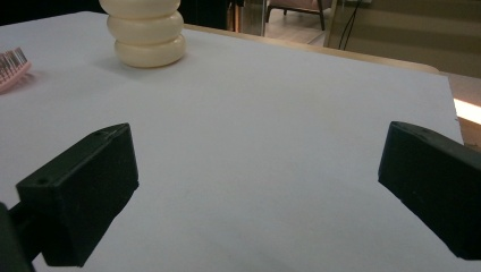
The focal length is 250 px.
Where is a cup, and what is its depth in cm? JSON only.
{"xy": [146, 34], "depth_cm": 31.9}
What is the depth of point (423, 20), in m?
1.151
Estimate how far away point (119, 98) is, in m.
0.281
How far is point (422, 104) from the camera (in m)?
0.268
